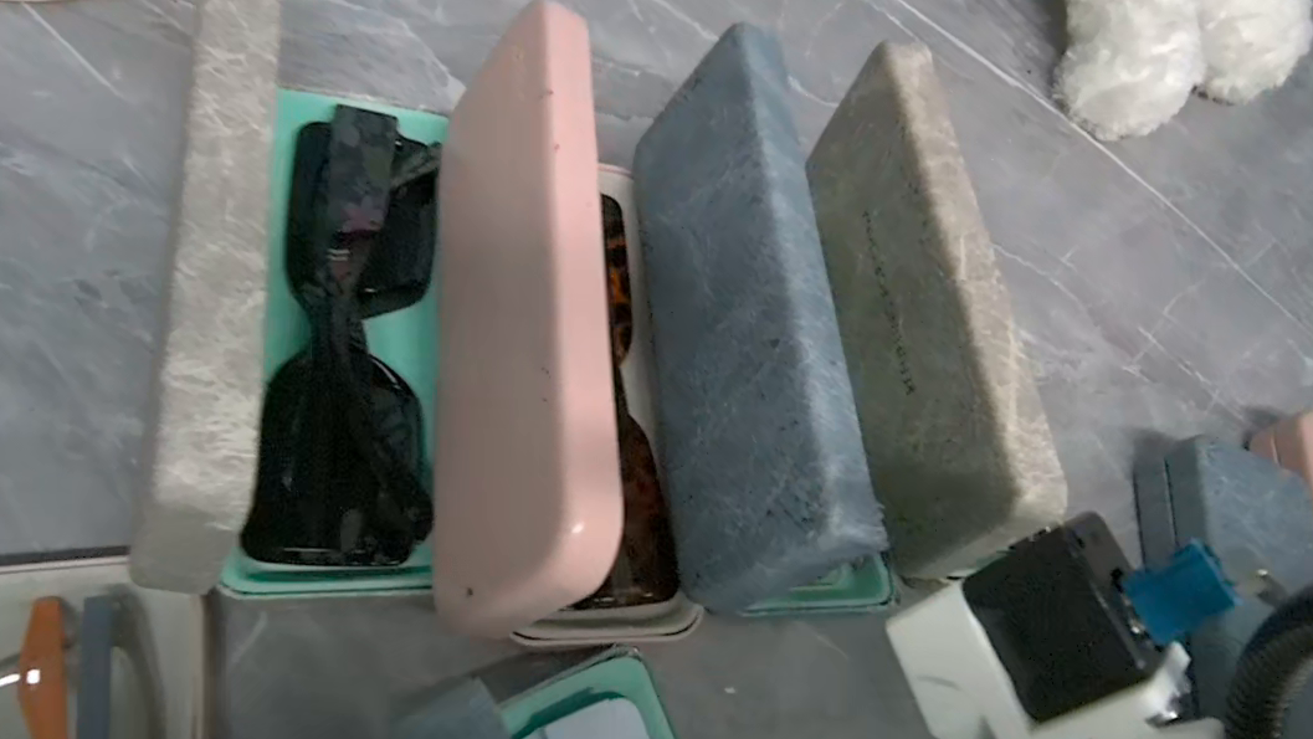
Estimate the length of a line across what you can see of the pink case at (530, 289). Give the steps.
Physical size ≈ 16.3 cm
Opposite edges: (526, 624), (534, 3)
Apparent size = √((534 − 526)² + (624 − 3)²) = 621 px
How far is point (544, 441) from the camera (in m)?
0.190
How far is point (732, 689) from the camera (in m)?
0.260
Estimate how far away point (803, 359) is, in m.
0.217
